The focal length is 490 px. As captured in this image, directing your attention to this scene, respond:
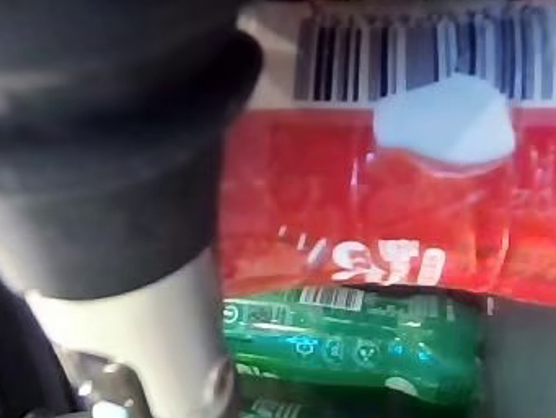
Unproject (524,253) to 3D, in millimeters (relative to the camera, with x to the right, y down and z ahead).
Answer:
(40, 7, 80)

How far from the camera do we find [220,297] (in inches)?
3.35

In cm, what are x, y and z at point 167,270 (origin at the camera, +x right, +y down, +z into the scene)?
(-1.6, 0.9, 7.1)

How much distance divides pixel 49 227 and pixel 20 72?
0.069 ft

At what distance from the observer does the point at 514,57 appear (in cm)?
7.7

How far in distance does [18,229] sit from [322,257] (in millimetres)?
47

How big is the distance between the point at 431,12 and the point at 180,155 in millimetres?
53

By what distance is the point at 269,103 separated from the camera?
0.084 metres

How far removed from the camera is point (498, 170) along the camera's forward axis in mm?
76

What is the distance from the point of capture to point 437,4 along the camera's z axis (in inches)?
3.27

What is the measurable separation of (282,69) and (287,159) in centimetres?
1.6

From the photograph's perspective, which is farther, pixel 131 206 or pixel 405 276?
pixel 405 276

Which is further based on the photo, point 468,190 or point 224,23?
point 468,190

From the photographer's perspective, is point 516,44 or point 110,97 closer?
point 110,97

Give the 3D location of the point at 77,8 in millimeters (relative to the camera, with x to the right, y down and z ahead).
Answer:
(-18, -18, 45)

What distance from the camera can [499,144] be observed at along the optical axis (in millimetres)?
76

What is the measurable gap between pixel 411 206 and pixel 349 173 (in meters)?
0.011

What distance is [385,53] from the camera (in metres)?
0.081

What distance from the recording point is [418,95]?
79mm

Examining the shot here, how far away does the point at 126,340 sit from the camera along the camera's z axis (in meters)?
0.078

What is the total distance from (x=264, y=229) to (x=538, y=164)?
45 mm
